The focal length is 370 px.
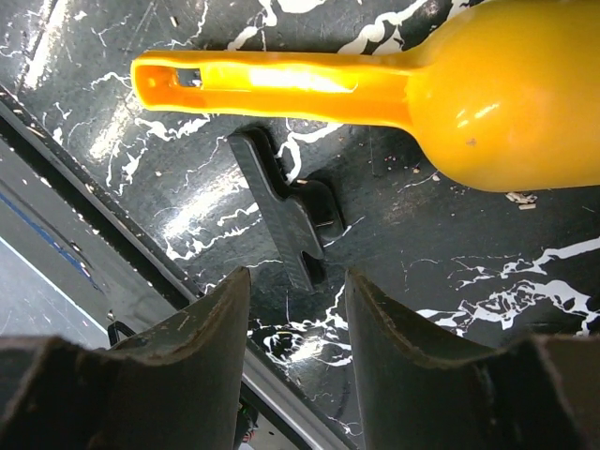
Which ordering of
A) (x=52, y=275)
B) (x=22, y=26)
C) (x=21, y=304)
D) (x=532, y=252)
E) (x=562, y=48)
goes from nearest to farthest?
(x=562, y=48)
(x=532, y=252)
(x=22, y=26)
(x=52, y=275)
(x=21, y=304)

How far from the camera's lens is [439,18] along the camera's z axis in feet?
0.422

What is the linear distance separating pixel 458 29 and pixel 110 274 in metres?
0.303

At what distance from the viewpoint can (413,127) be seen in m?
0.128

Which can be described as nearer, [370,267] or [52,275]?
[370,267]

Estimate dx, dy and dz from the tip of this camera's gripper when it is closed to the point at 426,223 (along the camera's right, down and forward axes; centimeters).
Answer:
(6.1, -2.2, 2.7)

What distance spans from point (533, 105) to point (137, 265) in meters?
0.282

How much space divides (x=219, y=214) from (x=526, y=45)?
0.565 feet

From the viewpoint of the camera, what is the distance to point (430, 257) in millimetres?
186

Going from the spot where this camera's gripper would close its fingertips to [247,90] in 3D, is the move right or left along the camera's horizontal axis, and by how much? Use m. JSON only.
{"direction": "left", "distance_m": 0.021}

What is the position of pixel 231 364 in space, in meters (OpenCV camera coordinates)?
(-0.021, 0.038, 0.104)

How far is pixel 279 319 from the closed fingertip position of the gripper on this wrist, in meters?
0.122

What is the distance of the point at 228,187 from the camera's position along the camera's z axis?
20.8cm

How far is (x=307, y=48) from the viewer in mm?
150

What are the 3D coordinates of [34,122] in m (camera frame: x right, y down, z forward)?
(-0.195, -0.077, 0.263)

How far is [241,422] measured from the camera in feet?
1.055

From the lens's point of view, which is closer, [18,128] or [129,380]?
[129,380]

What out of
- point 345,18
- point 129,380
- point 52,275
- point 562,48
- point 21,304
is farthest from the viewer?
point 21,304

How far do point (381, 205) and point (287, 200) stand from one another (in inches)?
1.81

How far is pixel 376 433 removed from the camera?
9.0 cm

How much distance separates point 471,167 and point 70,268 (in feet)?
1.102

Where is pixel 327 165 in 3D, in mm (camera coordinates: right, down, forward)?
(12, -31, 178)

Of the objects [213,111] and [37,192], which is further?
[37,192]

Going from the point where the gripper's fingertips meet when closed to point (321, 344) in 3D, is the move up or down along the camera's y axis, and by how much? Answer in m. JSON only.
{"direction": "down", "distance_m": 0.063}

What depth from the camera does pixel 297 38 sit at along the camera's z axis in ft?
0.490

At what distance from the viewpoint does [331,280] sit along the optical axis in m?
0.221

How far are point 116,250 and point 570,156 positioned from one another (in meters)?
0.292
